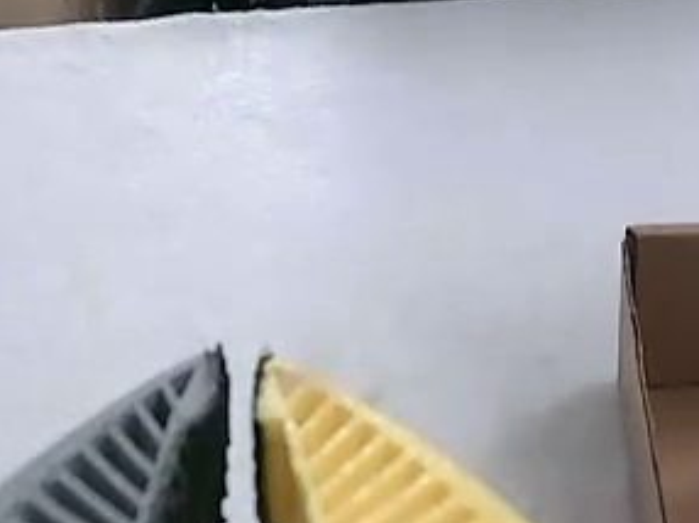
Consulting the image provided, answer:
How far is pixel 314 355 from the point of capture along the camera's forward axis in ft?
1.10

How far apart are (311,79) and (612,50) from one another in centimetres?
12.3

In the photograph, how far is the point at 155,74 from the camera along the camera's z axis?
0.46 m

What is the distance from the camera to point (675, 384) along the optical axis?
0.31 m

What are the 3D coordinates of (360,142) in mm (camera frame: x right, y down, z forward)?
(4, -45, 417)

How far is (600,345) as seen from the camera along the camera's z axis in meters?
0.34

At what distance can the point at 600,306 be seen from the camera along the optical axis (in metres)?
0.35

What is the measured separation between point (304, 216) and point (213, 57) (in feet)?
0.37

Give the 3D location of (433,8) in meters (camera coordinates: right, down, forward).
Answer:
(0.037, -0.111, 0.483)

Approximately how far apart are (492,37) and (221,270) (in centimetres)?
17.0

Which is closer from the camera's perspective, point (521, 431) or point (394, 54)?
point (521, 431)

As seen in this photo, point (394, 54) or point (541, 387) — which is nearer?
point (541, 387)

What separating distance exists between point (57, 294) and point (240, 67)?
0.14 m

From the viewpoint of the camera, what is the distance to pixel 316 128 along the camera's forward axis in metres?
0.42

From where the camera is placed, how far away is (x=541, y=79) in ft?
1.44

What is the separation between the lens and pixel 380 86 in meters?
0.44

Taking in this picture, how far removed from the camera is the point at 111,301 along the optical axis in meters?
0.36

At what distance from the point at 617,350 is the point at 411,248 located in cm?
7.5

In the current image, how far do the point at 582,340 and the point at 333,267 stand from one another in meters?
0.08

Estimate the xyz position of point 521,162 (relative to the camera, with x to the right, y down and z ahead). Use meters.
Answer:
(0.062, -0.036, 0.403)
